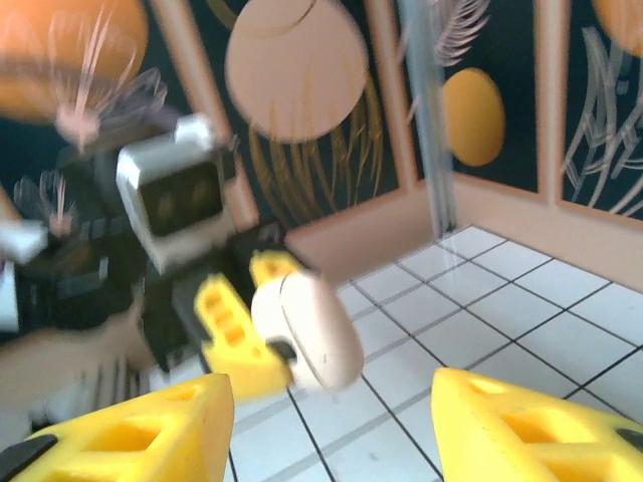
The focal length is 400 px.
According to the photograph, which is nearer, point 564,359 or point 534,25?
point 564,359

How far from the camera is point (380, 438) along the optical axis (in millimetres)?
467

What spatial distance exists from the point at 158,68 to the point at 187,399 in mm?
654

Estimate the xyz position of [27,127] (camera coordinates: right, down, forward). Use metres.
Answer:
(-0.424, -0.171, 0.568)

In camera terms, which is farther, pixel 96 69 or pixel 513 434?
pixel 96 69

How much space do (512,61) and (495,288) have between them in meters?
0.359

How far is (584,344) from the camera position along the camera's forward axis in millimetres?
509

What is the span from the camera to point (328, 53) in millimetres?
706

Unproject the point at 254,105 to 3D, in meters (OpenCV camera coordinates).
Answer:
(-0.115, -0.241, 0.686)

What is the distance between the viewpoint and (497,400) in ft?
0.236

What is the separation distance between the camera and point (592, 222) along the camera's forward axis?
59.3 cm

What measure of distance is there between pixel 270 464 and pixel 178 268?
1.190 feet

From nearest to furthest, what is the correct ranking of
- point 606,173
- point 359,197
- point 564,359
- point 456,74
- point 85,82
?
point 564,359
point 606,173
point 85,82
point 456,74
point 359,197

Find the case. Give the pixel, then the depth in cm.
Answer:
(312, 325), 15.2 cm

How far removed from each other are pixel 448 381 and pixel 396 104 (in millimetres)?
780

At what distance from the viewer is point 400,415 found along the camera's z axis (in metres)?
0.488

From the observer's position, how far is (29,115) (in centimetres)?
56.5

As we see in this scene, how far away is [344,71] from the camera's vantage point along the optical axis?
0.727 m
